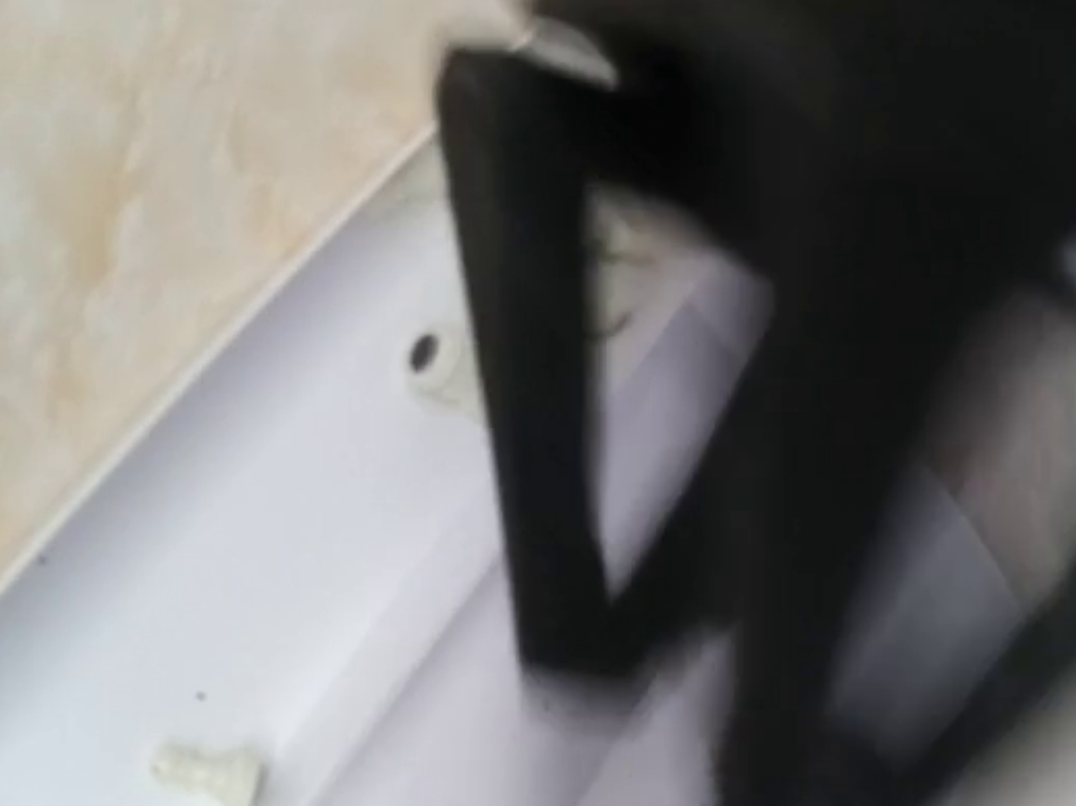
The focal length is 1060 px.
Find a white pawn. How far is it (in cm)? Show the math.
Position in the image: (225, 777)
Endpoints: (161, 748), (259, 789)
Apparent size = √((259 − 161)² + (789 − 748)²) = 106 px
Real size ≈ 2.5 cm
Depth = focal length × real size ÷ apparent size = 1060 × 2.5 ÷ 106 = 25.0 cm
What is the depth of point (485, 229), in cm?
11.2
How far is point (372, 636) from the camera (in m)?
0.264
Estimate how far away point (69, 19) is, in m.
0.239
